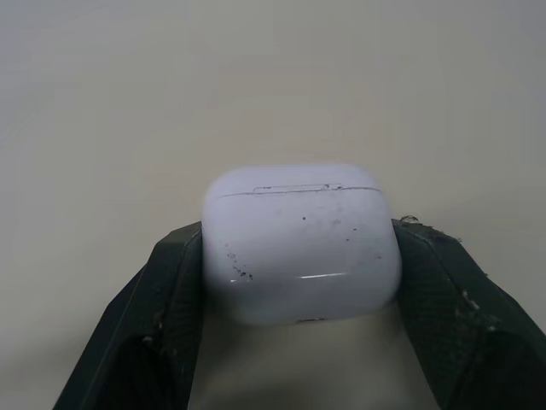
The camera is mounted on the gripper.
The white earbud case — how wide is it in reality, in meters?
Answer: 0.047 meters
